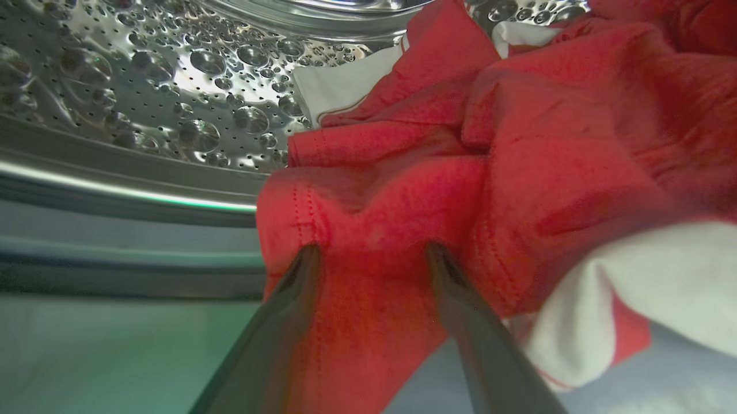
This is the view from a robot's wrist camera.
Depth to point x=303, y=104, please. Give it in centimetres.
23.2cm.

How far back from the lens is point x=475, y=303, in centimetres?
7.6cm.

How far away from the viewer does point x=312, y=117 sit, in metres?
0.224m.

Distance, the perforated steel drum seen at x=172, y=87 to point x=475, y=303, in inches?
9.4in.

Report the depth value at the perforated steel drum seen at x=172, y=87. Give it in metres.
0.196m.

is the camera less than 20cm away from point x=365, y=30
Nope.

